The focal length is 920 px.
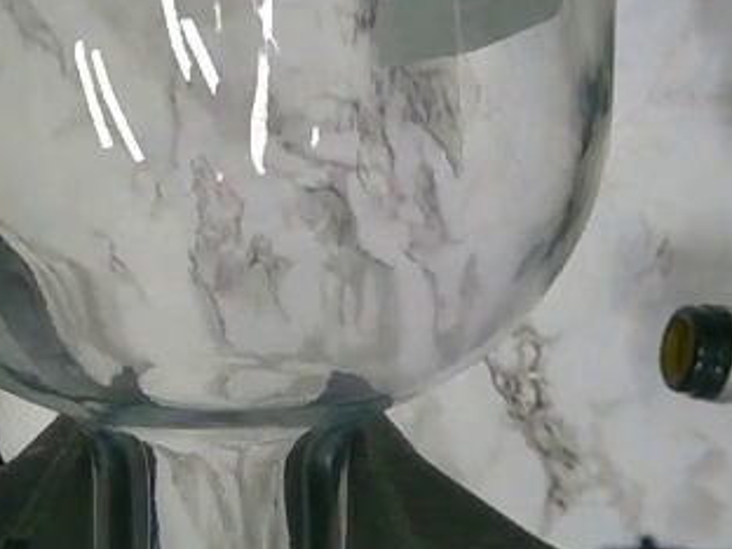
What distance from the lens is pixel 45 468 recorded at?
0.330 ft

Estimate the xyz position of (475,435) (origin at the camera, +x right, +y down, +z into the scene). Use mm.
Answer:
(40, 60, 351)

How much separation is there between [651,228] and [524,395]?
0.07 meters

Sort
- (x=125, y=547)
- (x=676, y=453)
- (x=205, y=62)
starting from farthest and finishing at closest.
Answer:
(x=676, y=453) → (x=125, y=547) → (x=205, y=62)

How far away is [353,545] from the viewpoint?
103mm

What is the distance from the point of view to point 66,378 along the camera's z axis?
0.10 metres

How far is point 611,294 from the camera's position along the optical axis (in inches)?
12.84

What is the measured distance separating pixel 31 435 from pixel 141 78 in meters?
0.29

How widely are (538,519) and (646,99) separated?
0.17 m

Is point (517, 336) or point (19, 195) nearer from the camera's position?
point (19, 195)

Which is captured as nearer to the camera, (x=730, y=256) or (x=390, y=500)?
(x=390, y=500)

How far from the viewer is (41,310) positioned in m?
0.10

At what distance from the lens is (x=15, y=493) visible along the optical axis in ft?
0.30

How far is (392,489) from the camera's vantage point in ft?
0.31

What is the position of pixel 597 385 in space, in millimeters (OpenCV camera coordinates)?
(83, 40, 343)

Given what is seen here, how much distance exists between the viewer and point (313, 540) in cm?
11.9

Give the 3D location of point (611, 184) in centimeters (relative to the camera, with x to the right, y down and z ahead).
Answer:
(7.9, -2.9, 30.9)

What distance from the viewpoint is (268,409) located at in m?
0.10

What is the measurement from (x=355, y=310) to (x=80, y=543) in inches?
1.57

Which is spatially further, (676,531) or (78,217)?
(676,531)

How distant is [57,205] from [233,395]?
0.093 ft

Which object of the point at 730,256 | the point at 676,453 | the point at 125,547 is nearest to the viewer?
the point at 125,547

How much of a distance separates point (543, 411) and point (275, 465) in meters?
0.25
